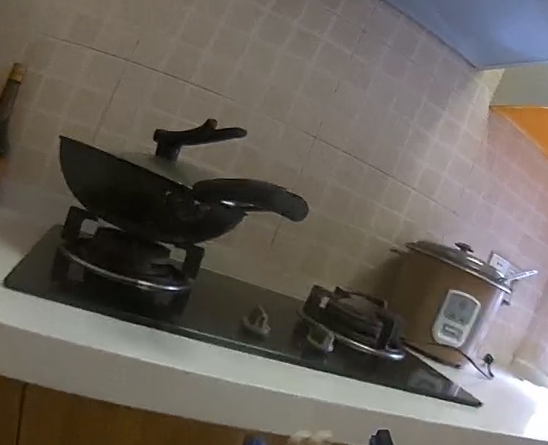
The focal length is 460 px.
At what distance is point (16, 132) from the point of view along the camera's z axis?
2.765 feet

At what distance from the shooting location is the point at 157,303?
0.57 metres

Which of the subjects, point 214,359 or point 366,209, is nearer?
point 214,359

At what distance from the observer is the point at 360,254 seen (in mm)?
1139

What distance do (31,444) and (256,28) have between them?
90.3 centimetres

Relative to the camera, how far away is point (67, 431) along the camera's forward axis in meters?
0.39

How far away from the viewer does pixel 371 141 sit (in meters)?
1.11

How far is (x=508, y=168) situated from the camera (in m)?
1.26

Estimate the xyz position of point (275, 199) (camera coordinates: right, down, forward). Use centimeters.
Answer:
(0.1, -2.2, 43.4)

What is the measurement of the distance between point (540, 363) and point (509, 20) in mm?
1076

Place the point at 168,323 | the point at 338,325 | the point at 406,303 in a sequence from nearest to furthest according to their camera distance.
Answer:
the point at 168,323 < the point at 338,325 < the point at 406,303

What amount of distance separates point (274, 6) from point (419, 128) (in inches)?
18.71

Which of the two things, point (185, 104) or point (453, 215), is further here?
point (453, 215)

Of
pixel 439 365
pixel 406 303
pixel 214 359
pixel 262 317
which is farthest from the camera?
pixel 406 303

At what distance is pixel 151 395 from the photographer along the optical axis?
15.84 inches

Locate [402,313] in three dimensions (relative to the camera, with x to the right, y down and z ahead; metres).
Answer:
(0.290, 0.201, 1.004)

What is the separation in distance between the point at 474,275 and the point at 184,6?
2.825 ft

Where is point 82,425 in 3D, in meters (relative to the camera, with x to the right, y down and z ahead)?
(-0.193, 0.186, 0.392)

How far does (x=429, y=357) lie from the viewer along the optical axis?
946 mm

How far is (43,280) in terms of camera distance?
48.3cm

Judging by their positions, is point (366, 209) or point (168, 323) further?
point (366, 209)

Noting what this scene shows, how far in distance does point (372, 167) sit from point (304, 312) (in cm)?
46.7

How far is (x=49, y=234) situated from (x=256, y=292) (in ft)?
1.32
